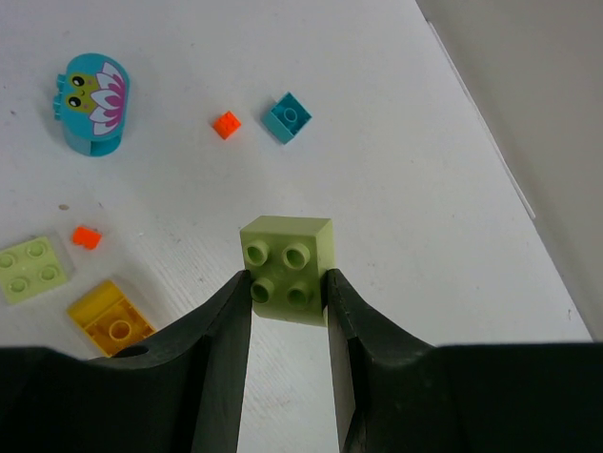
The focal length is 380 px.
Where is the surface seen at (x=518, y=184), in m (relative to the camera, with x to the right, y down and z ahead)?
(0.326, -0.063, 0.559)

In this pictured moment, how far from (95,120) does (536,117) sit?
1.719ft

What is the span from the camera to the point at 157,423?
59 mm

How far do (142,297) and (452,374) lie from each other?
27.2cm

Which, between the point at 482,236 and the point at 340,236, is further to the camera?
the point at 482,236

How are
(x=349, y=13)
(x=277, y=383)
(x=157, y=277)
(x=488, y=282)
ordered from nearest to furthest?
(x=157, y=277) → (x=277, y=383) → (x=349, y=13) → (x=488, y=282)

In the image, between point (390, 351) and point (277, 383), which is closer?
point (390, 351)

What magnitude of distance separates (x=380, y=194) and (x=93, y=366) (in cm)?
38.2

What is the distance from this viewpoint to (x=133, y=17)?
0.995 ft

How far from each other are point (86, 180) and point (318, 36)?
275mm

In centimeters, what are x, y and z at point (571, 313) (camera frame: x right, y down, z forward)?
(40.6, 13.1, 55.7)

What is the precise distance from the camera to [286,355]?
317mm

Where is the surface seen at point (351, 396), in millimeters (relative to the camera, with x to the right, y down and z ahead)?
(11, 36, 79)

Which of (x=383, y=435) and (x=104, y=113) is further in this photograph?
(x=104, y=113)

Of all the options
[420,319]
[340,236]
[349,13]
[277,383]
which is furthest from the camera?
[349,13]

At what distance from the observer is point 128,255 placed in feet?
0.89

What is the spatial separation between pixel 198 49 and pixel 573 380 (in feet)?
1.18

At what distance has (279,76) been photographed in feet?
1.20

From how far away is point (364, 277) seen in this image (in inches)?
14.71

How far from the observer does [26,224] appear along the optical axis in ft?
0.80

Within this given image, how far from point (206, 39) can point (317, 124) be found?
127mm

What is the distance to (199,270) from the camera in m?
0.29

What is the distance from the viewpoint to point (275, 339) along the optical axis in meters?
0.32
